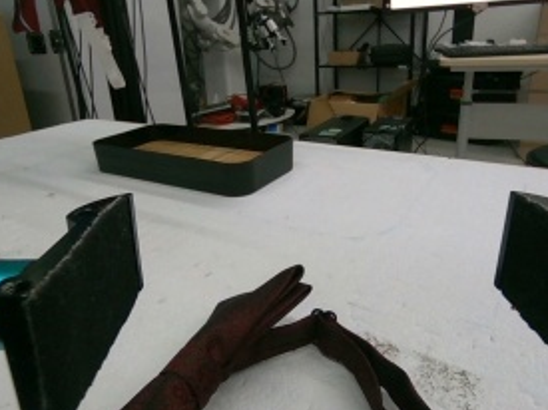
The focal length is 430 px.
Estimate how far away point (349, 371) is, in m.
0.178
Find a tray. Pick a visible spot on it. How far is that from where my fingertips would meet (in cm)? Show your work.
Where the fingertips would meet: pixel (307, 223), depth ≈ 11.2 cm
Tray: pixel (224, 164), depth ≈ 35.7 cm
Forward = object depth − fingertip depth = 35.7 − 11.2 = 24.5 cm
Right of the fingertips ≈ -4.9 cm
Down from the fingertips ≈ -3.4 cm
Total distance = √(forward² + right² + down²) = √(24.5² + (-4.9)² + (-3.4)²) = 25.2 cm
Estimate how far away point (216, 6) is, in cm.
294.8
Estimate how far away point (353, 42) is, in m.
3.260
